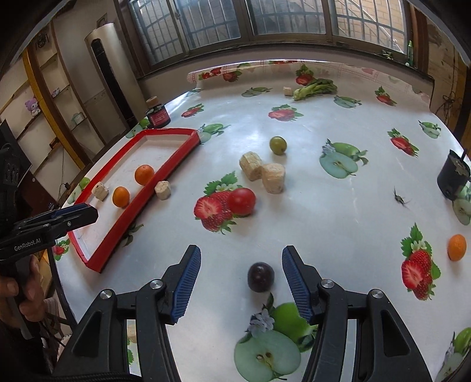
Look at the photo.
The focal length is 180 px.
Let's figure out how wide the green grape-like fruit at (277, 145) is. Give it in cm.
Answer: The green grape-like fruit at (277, 145): about 2.7 cm.
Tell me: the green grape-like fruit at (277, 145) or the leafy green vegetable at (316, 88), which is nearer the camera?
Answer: The green grape-like fruit is in front.
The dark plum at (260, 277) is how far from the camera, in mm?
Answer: About 144 mm from the camera.
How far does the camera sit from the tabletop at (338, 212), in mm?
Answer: Maybe 188 mm.
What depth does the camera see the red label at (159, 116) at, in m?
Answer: 0.419 m.
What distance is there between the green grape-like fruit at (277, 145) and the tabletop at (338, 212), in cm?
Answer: I get 12.9 cm.
